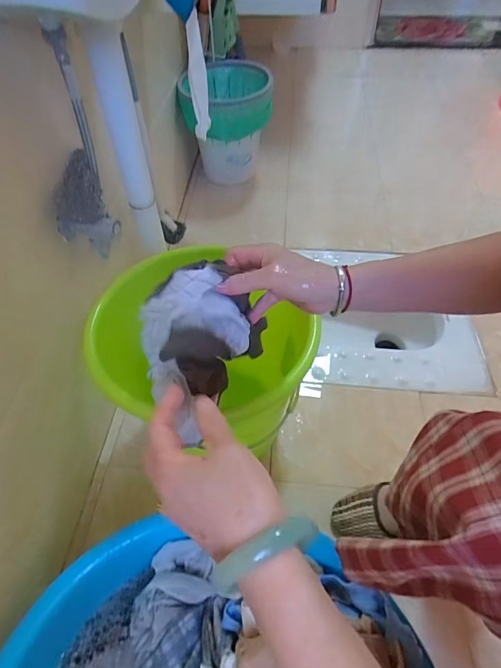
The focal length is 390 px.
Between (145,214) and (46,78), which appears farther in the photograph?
(145,214)

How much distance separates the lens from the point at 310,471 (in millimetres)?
696

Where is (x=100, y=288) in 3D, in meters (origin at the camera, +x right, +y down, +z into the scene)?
(-0.304, -0.092, 0.783)

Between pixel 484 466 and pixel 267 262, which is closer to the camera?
pixel 484 466

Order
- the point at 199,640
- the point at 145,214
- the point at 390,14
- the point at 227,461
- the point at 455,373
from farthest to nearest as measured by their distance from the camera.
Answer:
the point at 390,14 → the point at 455,373 → the point at 145,214 → the point at 199,640 → the point at 227,461

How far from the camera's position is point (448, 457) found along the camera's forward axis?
0.953 feet

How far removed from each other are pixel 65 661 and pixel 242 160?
3.751ft

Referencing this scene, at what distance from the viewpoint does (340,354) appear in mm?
880

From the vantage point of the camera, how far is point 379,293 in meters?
0.388

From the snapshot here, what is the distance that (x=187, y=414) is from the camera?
438 mm

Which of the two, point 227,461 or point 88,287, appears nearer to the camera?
point 227,461

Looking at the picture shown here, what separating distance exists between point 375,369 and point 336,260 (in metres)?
0.352

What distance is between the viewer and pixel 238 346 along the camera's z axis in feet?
1.360

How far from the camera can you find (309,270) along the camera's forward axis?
36.9 centimetres

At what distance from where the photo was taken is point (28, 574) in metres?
0.532

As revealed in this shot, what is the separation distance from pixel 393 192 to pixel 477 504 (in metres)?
1.124

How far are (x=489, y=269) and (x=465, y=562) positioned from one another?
0.855 ft

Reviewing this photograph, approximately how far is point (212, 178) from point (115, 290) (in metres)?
0.730

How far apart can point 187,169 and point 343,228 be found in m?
0.509

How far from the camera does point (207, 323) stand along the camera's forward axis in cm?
38.7

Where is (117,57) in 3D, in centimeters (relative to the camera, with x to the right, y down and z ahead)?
(-18.5, -38.6, 53.9)

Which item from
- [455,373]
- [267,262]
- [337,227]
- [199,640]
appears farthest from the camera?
[337,227]

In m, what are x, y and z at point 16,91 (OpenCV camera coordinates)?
(-0.293, -0.304, 0.485)
